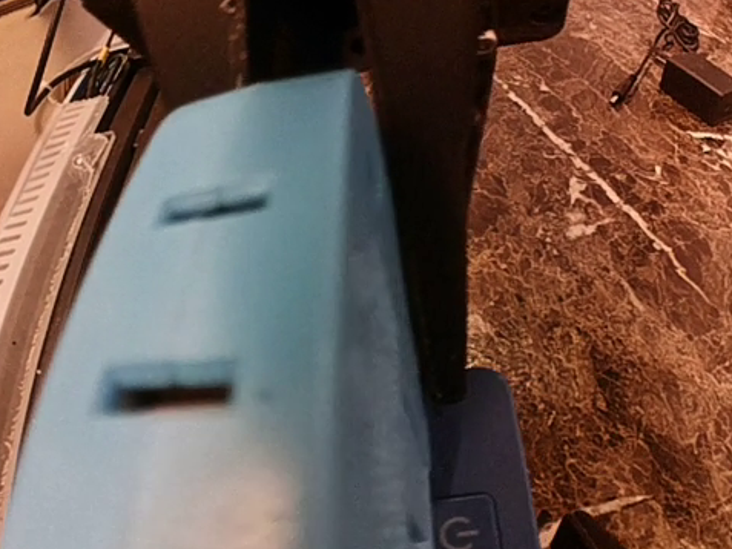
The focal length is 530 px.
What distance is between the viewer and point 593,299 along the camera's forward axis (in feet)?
0.675

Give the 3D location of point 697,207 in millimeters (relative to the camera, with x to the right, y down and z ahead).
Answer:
(172, -35, 235)

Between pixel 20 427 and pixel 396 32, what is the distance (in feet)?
0.720

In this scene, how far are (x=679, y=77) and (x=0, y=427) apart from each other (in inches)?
16.64

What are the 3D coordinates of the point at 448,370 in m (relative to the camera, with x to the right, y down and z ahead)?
(0.011, 0.013, 0.072)

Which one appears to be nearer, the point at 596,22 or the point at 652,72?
the point at 652,72

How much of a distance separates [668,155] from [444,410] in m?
0.257

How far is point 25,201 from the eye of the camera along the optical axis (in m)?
0.277

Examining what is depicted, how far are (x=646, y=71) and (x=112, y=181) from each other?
1.182 ft

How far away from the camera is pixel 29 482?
0.029 meters

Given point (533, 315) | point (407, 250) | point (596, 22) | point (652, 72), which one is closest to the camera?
point (407, 250)

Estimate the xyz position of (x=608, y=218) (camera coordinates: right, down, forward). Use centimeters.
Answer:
(11.6, -2.7, 23.4)

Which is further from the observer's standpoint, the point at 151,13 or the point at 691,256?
the point at 691,256

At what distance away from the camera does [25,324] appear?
0.717ft

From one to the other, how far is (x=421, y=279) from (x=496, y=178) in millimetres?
206

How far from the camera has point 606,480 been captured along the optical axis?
0.159m

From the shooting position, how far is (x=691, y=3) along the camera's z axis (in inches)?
16.04

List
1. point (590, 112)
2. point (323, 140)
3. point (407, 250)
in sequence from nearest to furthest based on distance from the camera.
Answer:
point (323, 140) < point (407, 250) < point (590, 112)

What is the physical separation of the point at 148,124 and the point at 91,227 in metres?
0.092

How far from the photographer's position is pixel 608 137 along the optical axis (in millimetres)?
272

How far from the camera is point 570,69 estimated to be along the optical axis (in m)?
0.320

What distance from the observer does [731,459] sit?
0.510 feet

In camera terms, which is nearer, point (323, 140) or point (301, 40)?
point (323, 140)
